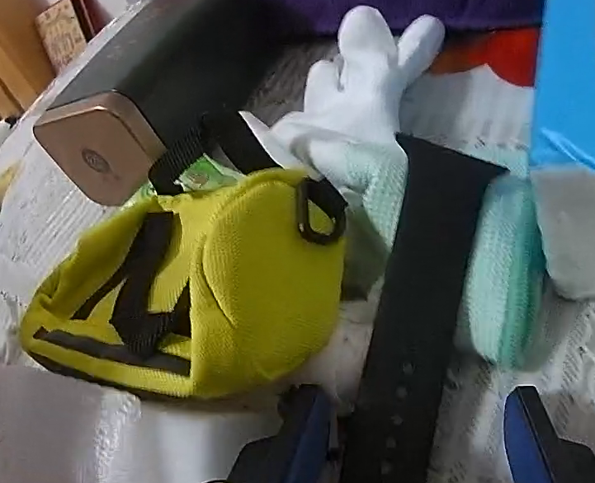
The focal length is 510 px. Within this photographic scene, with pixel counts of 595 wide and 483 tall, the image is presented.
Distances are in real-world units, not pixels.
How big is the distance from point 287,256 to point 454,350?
53mm

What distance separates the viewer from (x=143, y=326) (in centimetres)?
12.5

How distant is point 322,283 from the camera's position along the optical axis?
12.4cm

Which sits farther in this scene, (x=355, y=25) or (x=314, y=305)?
(x=355, y=25)

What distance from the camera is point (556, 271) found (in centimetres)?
12.0

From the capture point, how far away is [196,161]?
0.541ft

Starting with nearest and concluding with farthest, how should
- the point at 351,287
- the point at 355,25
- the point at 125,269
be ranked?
the point at 351,287
the point at 125,269
the point at 355,25

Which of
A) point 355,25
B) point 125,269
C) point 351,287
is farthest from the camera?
point 355,25

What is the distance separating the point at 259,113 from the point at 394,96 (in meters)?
0.093

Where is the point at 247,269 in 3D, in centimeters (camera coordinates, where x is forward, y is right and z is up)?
(11.5, -1.1, -0.6)

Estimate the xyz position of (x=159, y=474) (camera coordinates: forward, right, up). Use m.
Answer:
(0.103, -0.033, -0.051)

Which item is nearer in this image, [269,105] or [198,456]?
[198,456]

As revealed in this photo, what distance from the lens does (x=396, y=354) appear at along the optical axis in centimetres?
11.9

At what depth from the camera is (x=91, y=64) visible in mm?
247

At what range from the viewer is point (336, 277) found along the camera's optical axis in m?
0.128

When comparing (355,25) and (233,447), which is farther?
(355,25)

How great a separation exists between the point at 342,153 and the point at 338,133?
0.069ft

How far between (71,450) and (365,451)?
77 millimetres

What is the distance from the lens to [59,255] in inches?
10.29

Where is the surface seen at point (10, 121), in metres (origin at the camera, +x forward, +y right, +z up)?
(1.128, -0.750, 0.305)

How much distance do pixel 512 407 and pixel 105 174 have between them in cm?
21.6

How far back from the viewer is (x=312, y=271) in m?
0.123
